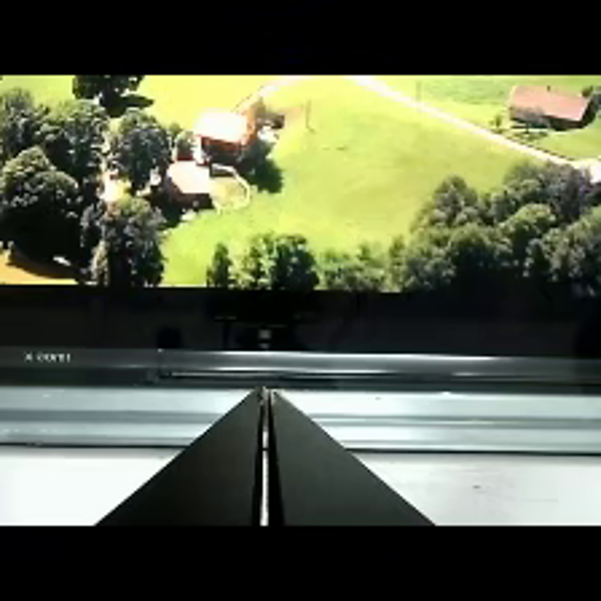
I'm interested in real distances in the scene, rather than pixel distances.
* **the spot at pixel <122, 358> distance from the spot at pixel <183, 199>:** 4.3 inches
* **real distance the spot at pixel <52, 339> to the spot at pixel <132, 248>:** 3.2 inches
* **the spot at pixel <52, 339> depth (from camera):** 15.4 inches
* **range to the spot at pixel <425, 245>:** 14.7 inches
